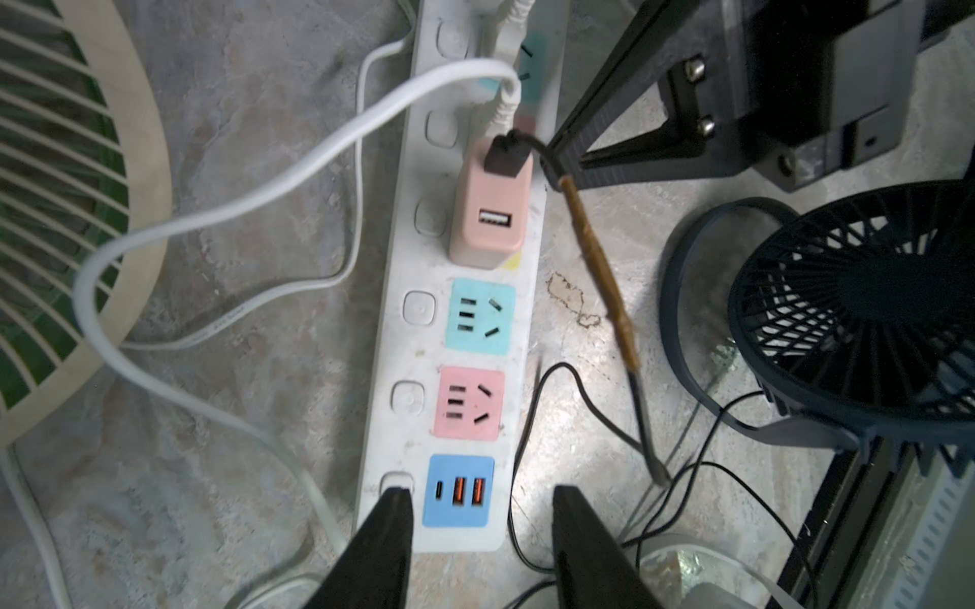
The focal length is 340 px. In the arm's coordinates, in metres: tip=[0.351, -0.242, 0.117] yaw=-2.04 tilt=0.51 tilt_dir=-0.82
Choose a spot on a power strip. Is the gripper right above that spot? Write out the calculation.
Power strip: at (455, 324)
Going straight down, the gripper lands at: (453, 418)
Gap right in the picture ≈ 0.000 m
Gap up in the picture ≈ 0.044 m
Picture right, in the arm's axes = (cos(yaw), sin(yaw)) = (cos(-2.04), sin(-2.04)) = (-0.452, -0.892)
Picture up, in the arm's axes = (-sin(yaw), cos(yaw)) = (0.892, -0.452)
Move = gap right * picture right + gap up * picture up = 0.000 * (-0.452, -0.892) + 0.044 * (0.892, -0.452) = (0.039, -0.020) m
Goal = tip + move = (0.351, -0.242) + (0.039, -0.020) = (0.390, -0.262) m
Distance to move = sqrt(0.039^2 + (-0.020)^2) = 0.044 m
Lined up (within 0.02 m)? 0.044 >= 0.02, so no
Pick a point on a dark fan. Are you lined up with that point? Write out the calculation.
Dark fan: at (851, 301)
Going straight down, the gripper lands at: (453, 418)
Gap right in the picture ≈ 0.193 m
Gap up in the picture ≈ 0.053 m
Picture right, in the arm's axes = (cos(yaw), sin(yaw)) = (cos(-2.04), sin(-2.04)) = (-0.452, -0.892)
Picture up, in the arm's axes = (-sin(yaw), cos(yaw)) = (0.892, -0.452)
Move = gap right * picture right + gap up * picture up = 0.193 * (-0.452, -0.892) + 0.053 * (0.892, -0.452) = (-0.040, -0.196) m
Goal = tip + move = (0.351, -0.242) + (-0.040, -0.196) = (0.311, -0.438) m
Distance to move = sqrt((-0.040)^2 + (-0.196)^2) = 0.200 m
Lined up (within 0.02 m)? 0.200 >= 0.02, so no
